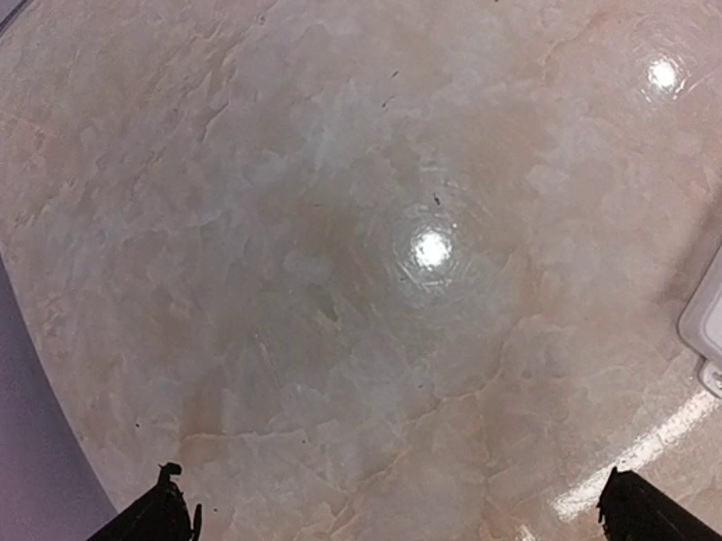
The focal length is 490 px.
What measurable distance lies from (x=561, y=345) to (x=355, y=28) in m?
0.202

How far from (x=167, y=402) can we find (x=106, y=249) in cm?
10.2

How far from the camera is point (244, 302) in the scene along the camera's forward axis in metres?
0.256

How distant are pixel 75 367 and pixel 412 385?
216 mm

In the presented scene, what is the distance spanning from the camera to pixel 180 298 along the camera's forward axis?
26.5 cm

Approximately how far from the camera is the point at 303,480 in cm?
24.1

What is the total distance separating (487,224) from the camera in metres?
0.231

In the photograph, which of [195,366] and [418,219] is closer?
[418,219]

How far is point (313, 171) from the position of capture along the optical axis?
253 millimetres

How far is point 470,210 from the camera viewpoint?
0.765 feet

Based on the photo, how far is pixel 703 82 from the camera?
0.209 meters

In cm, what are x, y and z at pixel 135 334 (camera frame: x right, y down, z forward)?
(-13.4, 3.8, 27.0)

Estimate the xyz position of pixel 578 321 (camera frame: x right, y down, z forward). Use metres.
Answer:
(0.103, 0.025, 0.218)

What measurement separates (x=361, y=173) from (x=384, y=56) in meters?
0.068

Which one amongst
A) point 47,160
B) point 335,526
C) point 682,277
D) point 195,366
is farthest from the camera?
point 47,160

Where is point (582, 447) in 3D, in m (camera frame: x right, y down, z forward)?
(0.106, 0.086, 0.212)

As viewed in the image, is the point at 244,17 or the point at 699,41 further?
the point at 244,17

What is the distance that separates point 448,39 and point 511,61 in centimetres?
3.6

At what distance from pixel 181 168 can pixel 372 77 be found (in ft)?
0.398

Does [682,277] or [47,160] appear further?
[47,160]

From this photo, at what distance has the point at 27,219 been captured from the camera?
0.987 feet

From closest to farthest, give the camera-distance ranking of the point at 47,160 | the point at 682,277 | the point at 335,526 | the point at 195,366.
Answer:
the point at 682,277
the point at 335,526
the point at 195,366
the point at 47,160

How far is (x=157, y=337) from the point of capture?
0.874 feet
